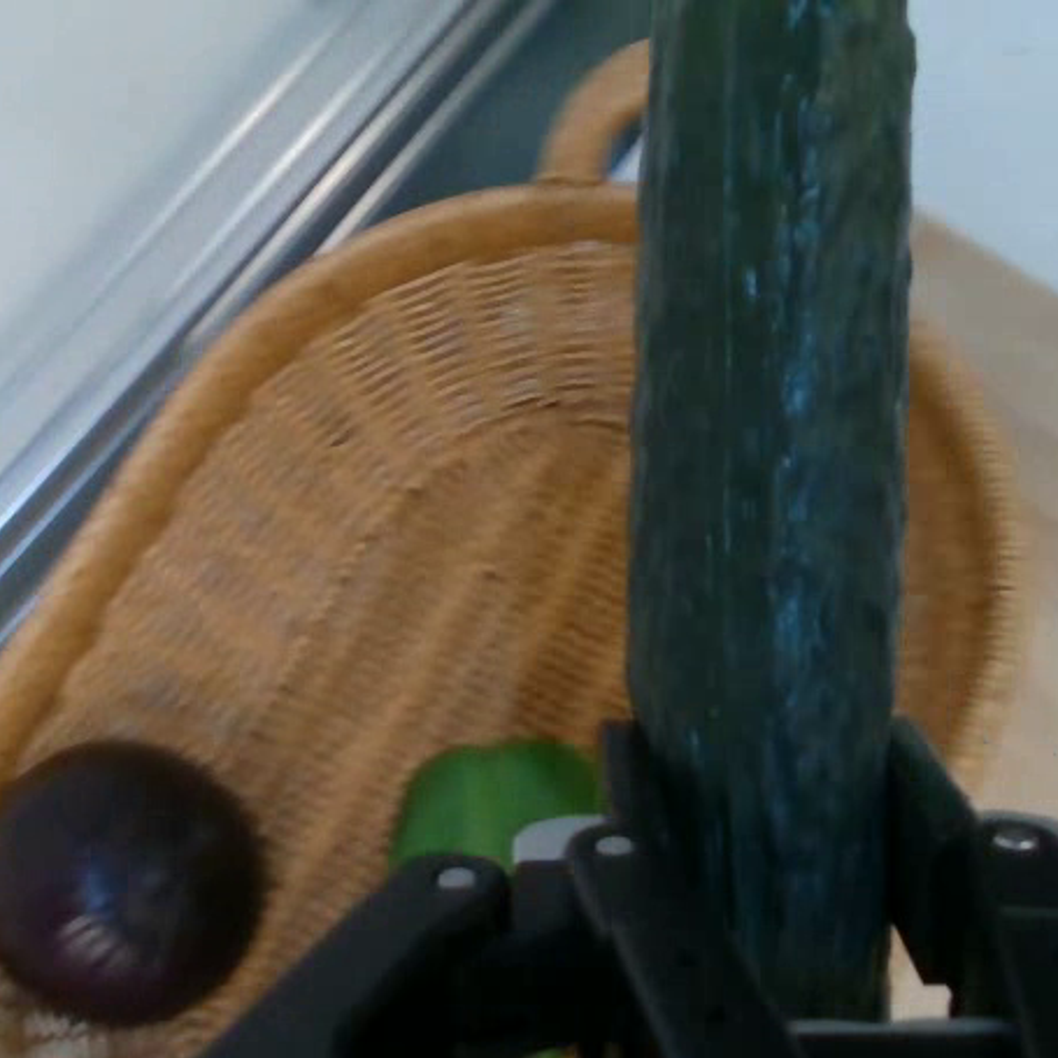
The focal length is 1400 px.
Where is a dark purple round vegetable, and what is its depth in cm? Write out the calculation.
Pixel: (117, 880)
Edge pixels: (0, 814), (237, 953)
Apparent size = sqrt((237 - 0)^2 + (953 - 814)^2) = 275 px
Actual size: about 7.7 cm
Distance = focal length * actual size / apparent size = 1400 * 7.7 / 275 = 39.2 cm
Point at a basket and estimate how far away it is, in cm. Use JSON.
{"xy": [317, 561], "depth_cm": 49.0}
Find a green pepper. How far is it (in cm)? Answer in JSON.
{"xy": [489, 803], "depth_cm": 38.2}
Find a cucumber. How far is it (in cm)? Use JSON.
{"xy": [773, 466], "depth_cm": 15.7}
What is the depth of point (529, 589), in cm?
47.4
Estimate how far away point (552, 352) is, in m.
0.497
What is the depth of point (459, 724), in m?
0.459
